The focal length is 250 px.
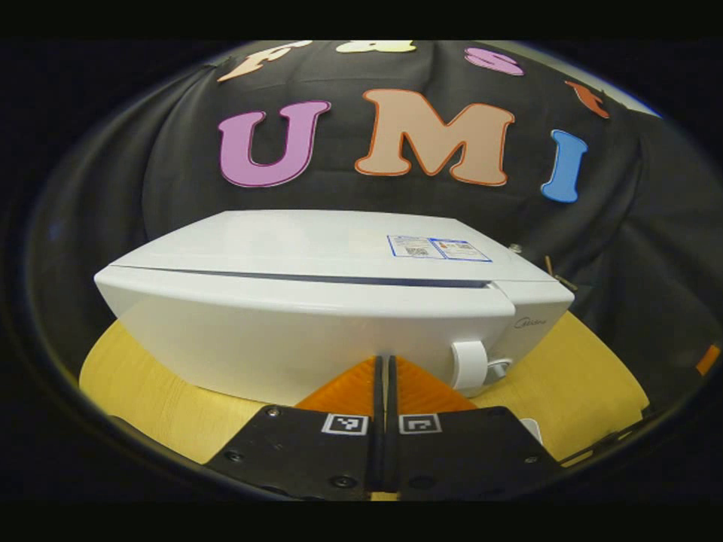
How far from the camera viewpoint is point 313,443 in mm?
60

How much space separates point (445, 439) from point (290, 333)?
0.11m

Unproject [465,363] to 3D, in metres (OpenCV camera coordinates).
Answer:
(0.065, 0.067, 0.131)

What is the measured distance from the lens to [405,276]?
0.15m

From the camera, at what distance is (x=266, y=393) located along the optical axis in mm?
202

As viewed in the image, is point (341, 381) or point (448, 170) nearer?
point (341, 381)

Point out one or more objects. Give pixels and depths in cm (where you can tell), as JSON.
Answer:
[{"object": "white microwave", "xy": [324, 301], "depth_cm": 12.7}, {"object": "wooden table", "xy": [159, 399]}]

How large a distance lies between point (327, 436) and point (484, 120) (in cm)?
62.8

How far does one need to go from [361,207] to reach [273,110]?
0.36 metres

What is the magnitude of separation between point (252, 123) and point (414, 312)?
0.60 meters

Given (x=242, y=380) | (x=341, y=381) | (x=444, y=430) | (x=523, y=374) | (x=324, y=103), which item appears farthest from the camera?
(x=324, y=103)

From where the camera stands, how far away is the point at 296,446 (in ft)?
0.18

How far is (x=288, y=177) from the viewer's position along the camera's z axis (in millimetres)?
498

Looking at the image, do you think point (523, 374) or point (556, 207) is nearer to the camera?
point (523, 374)

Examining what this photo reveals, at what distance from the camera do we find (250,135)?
1.452ft

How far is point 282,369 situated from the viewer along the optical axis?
165 millimetres

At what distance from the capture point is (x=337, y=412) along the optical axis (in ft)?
0.28

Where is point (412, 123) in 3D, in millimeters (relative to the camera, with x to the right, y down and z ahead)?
(100, -367, 423)
